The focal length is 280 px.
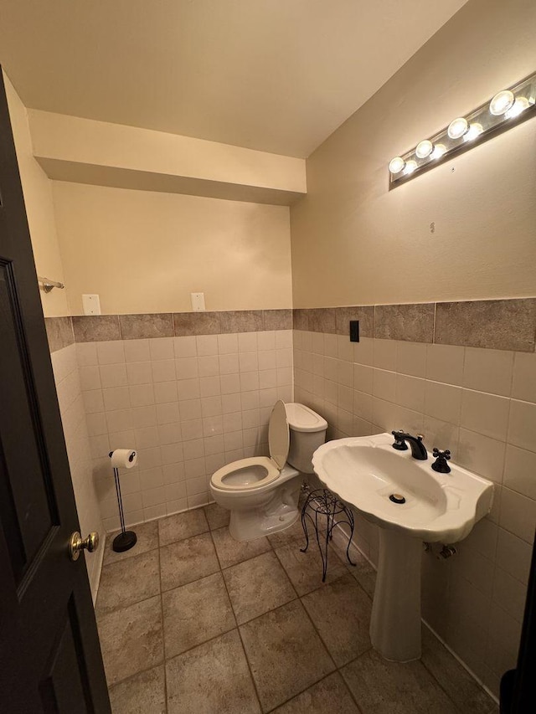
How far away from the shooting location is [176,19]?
0.95m

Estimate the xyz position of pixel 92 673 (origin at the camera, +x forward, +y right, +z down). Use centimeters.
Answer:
(70, -44, 79)

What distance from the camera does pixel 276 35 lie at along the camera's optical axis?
3.35 feet

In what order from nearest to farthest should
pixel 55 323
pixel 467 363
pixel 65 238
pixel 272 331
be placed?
pixel 467 363, pixel 55 323, pixel 65 238, pixel 272 331

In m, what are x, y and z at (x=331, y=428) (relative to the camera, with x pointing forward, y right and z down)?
(1.81, 0.41, 0.46)

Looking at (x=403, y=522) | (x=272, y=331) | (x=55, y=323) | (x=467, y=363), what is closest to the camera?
(x=403, y=522)

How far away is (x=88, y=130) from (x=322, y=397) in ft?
6.40

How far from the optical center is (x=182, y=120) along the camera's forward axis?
1.43m

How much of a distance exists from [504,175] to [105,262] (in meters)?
1.89

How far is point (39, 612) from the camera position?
0.50 meters

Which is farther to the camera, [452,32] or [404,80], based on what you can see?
[404,80]

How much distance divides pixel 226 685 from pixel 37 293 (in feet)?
4.98

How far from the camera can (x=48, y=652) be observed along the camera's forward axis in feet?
1.69

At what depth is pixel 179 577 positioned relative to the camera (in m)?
1.53

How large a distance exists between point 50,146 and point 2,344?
1424 millimetres

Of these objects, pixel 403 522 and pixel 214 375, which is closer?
pixel 403 522

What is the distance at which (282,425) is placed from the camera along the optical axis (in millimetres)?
1853

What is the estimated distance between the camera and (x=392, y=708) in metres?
0.99

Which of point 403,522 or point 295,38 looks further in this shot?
point 295,38

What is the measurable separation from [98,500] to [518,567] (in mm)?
2122

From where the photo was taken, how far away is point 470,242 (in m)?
0.97

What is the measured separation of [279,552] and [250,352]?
1.28 metres

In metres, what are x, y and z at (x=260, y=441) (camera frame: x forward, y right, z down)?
(2.22, -0.06, 0.67)
